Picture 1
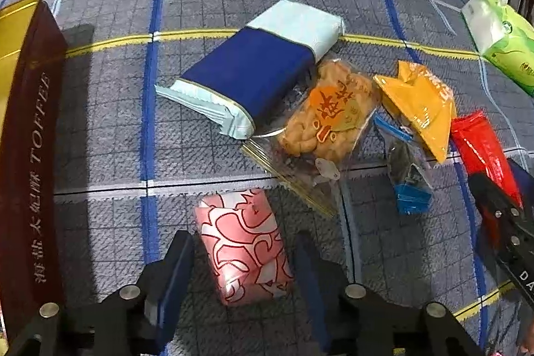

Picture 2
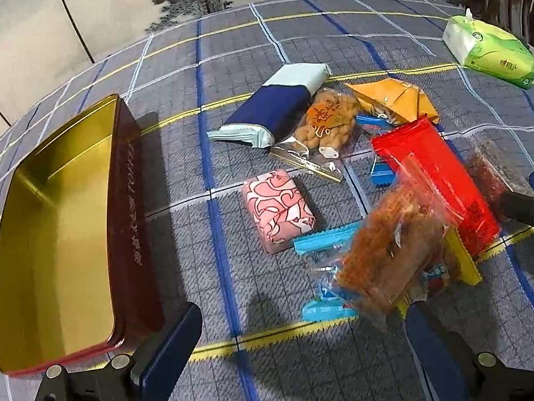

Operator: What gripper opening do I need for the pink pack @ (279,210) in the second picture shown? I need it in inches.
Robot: 1.3 inches
